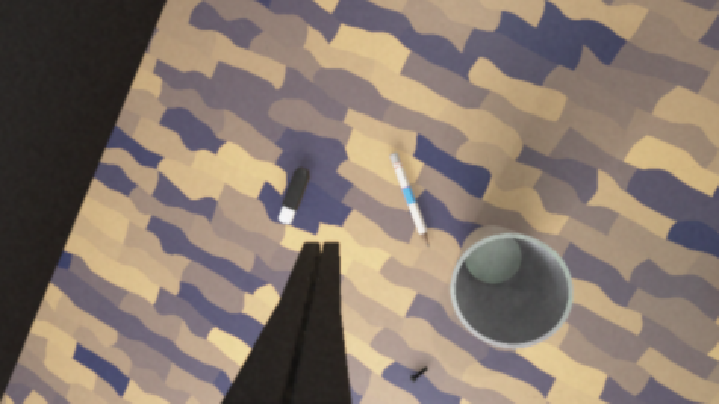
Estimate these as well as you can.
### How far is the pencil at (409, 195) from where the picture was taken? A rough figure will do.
~0.38m

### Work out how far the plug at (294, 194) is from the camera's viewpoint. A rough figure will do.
~0.40m

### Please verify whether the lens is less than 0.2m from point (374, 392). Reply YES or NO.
NO

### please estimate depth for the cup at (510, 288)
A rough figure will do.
~0.36m

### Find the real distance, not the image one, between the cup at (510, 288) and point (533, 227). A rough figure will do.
~0.06m

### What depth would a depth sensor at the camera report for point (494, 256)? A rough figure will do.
~0.37m

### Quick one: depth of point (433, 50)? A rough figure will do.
~0.37m

